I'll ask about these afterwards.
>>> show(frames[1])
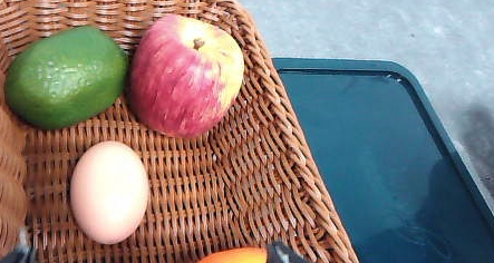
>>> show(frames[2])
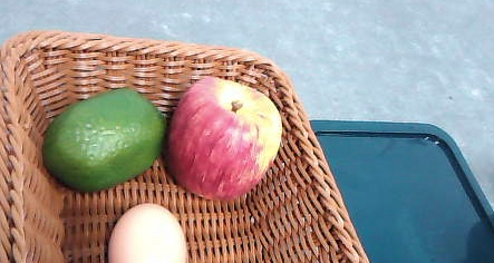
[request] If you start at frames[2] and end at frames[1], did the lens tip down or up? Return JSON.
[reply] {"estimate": "down"}
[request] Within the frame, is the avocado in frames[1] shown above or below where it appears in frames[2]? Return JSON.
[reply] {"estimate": "above"}
